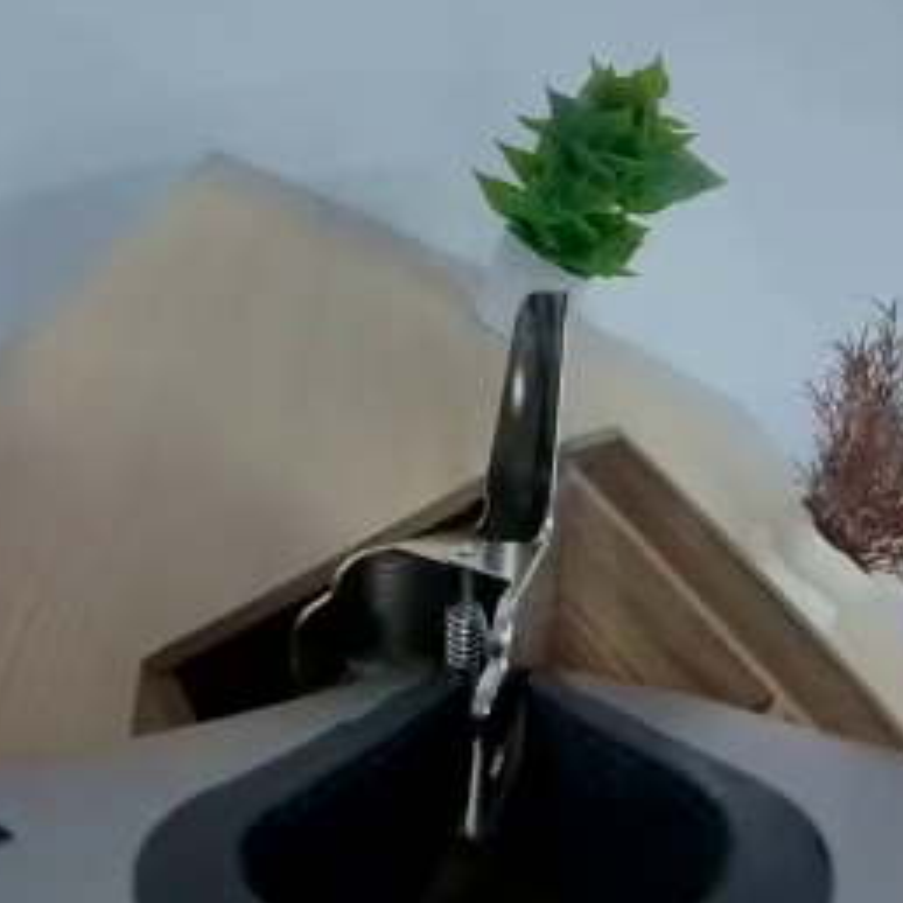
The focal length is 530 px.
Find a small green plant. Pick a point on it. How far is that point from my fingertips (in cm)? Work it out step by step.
Where the fingertips would meet: at (464, 663), depth ≈ 10.7 cm
Small green plant: at (610, 159), depth ≈ 43.9 cm
Forward = object depth - fingertip depth = 43.9 - 10.7 = 33.2 cm
Right of the fingertips ≈ 10.7 cm
Down from the fingertips ≈ -27.7 cm
Distance = sqrt(forward^2 + right^2 + down^2) = sqrt(33.2^2 + 10.7^2 + (-27.7)^2) = 44.5 cm
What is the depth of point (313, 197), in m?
0.614
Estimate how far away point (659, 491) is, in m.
0.183
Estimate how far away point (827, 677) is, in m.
0.146
